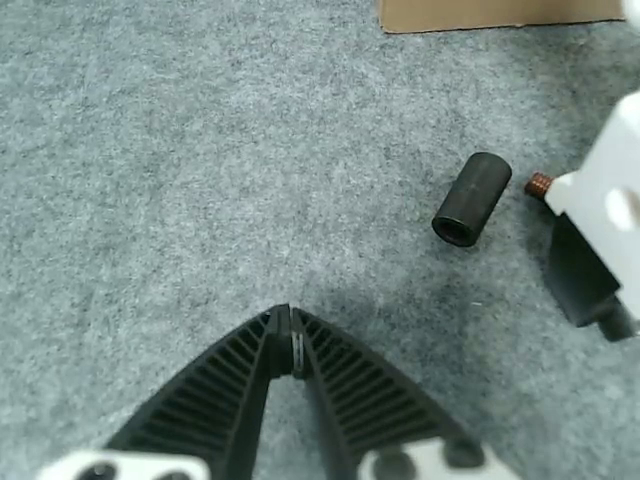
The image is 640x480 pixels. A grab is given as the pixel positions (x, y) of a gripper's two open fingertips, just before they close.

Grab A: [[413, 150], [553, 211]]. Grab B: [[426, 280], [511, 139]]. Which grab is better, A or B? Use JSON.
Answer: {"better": "B", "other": "blocked"}

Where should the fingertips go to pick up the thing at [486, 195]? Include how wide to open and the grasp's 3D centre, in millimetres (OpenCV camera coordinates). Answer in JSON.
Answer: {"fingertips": [[426, 265], [504, 147]], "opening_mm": 64, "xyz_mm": [59, -15, 179]}

